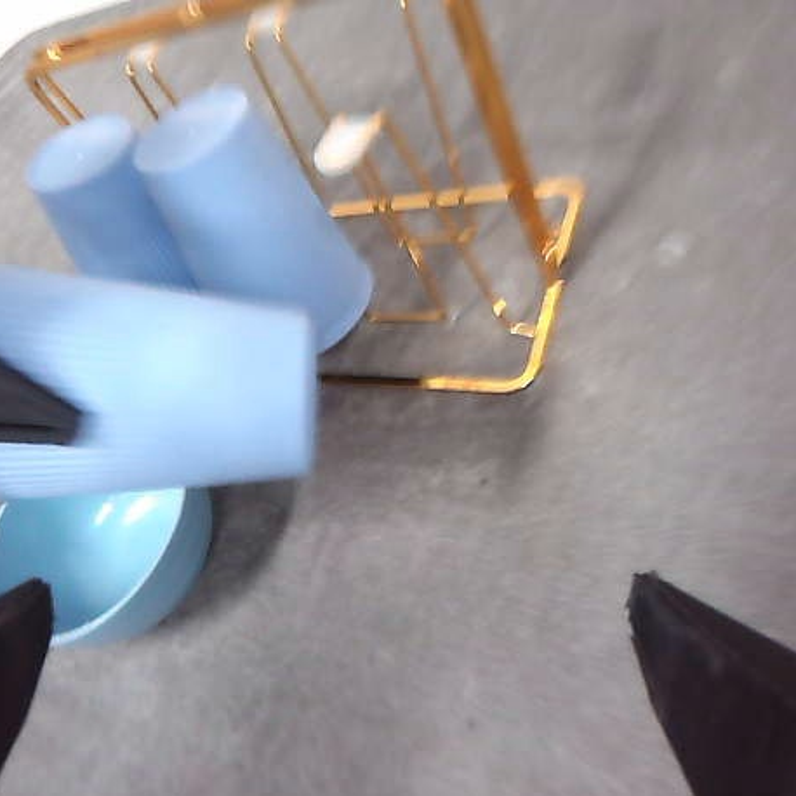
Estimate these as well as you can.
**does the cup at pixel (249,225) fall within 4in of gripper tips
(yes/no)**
no

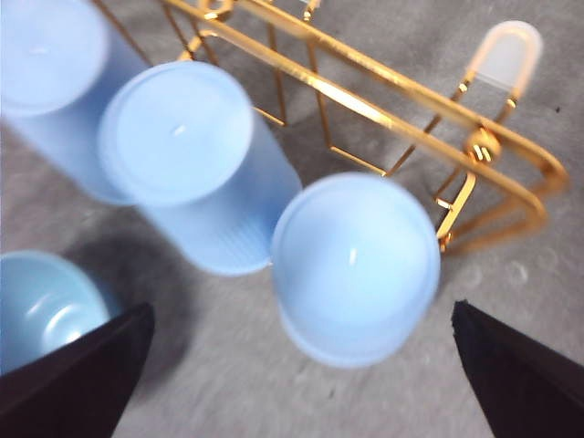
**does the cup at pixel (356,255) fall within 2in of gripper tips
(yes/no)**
yes

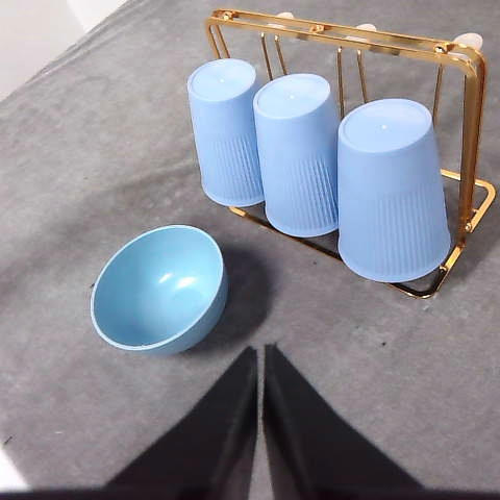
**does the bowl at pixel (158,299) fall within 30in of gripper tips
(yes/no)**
yes

